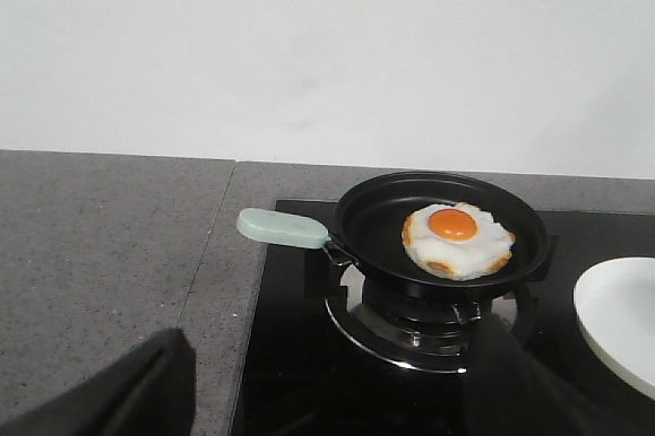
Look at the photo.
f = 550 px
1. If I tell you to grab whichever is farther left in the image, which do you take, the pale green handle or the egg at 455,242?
the pale green handle
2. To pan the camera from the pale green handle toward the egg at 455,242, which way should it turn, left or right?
right
